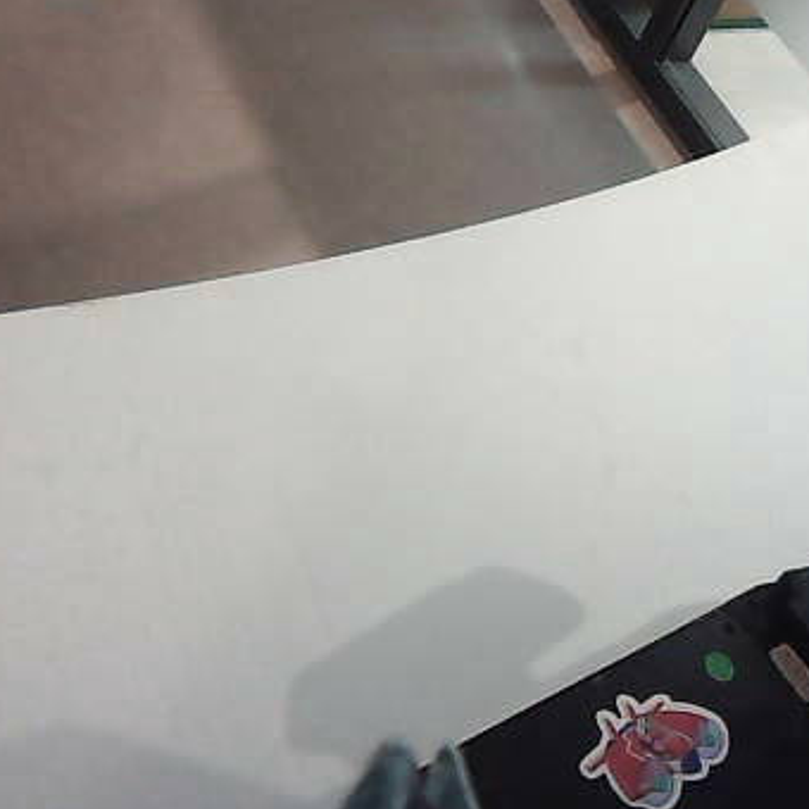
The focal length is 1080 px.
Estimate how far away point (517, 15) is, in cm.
181.3
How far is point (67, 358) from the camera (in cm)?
36.3
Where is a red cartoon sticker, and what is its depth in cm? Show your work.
Location: (662, 743)
Endpoints: (601, 733), (708, 771)
Span in pixels = √((708 − 601)² + (771 − 733)²) = 114 px
Actual span ≈ 3.5 cm
Depth = focal length × actual span ÷ span in pixels = 1080 × 3.5 ÷ 114 = 33.2 cm
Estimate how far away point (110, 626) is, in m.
0.317
